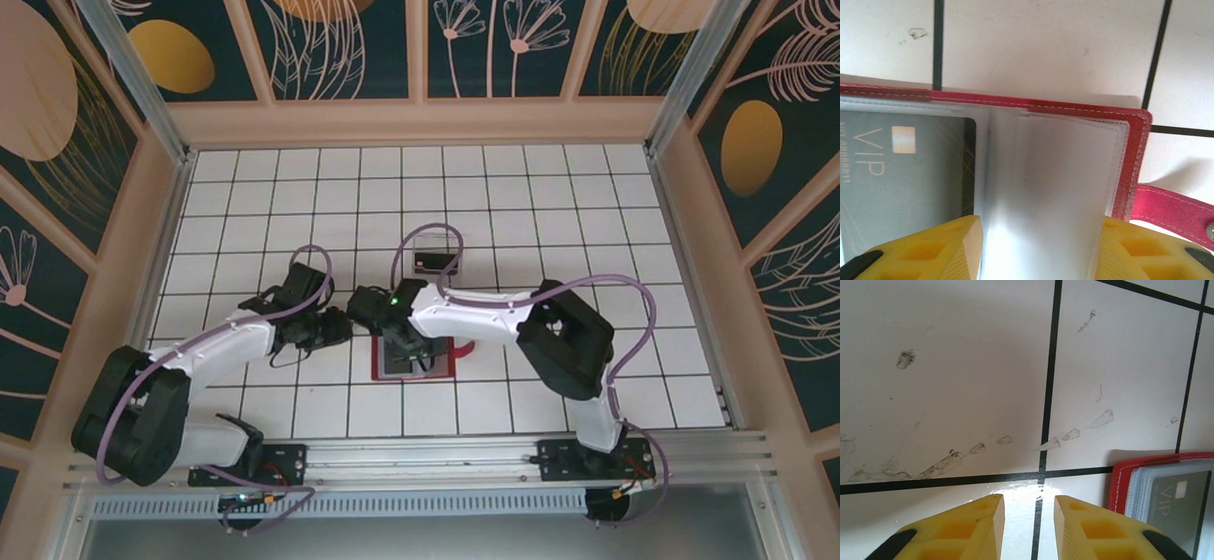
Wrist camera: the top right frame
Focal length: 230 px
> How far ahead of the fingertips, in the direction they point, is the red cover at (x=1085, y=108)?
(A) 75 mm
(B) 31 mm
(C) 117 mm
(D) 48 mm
(B)
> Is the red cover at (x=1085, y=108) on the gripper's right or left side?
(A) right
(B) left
(A)
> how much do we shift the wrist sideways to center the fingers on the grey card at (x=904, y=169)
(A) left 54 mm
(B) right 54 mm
(A)
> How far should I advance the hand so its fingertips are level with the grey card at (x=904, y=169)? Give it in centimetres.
1.4 cm.
